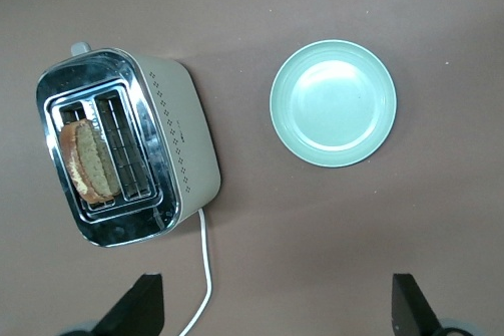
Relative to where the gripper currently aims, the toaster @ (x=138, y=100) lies 19.5 cm left and 7.6 cm up.
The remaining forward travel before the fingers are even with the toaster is 32.2 cm.
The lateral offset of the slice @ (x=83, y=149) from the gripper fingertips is 25.3 cm left.
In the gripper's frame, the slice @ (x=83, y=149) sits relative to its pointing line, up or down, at 1.8 cm up.
